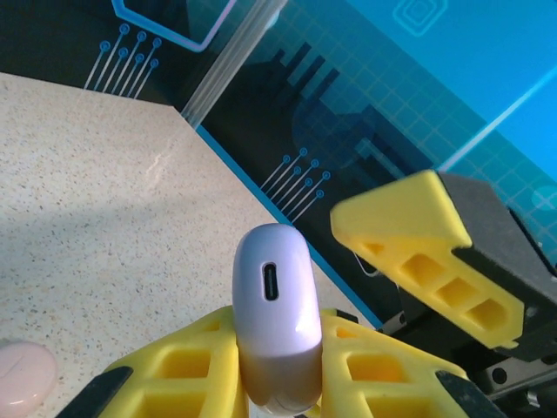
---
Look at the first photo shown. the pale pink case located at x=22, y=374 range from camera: 22.9 centimeters.
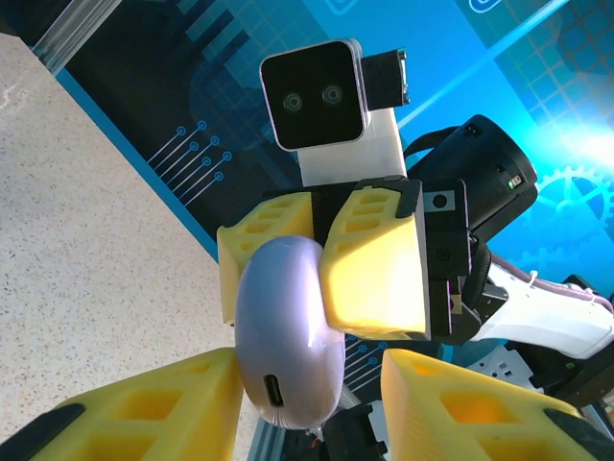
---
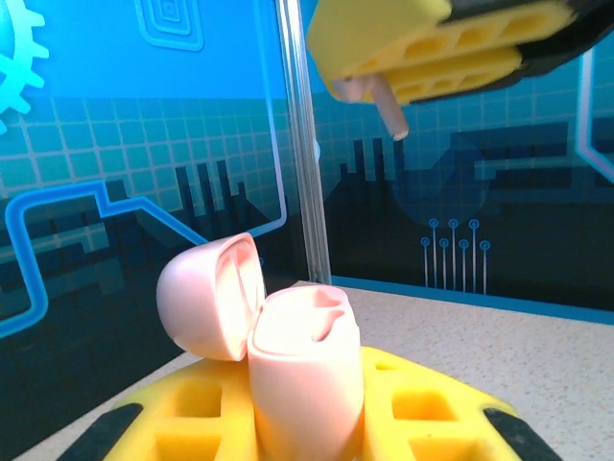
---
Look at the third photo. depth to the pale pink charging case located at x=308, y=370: 5.7 centimeters.
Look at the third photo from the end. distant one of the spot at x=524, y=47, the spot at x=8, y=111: The spot at x=524, y=47.
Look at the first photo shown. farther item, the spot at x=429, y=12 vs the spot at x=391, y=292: The spot at x=391, y=292.
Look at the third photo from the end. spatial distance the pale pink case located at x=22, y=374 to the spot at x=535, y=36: 78.9 centimeters.
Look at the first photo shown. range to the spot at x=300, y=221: 77.2 centimeters.
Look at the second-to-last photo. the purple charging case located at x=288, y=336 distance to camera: 7.8 centimeters.
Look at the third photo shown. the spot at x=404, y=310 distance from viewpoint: 66.1 centimeters.
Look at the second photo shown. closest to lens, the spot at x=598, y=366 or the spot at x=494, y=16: The spot at x=598, y=366.
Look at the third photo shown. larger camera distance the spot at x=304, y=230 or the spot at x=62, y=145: The spot at x=304, y=230.
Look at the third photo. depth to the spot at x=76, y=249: 47.8 centimeters.
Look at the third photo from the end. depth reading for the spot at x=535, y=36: 55.4 centimeters.
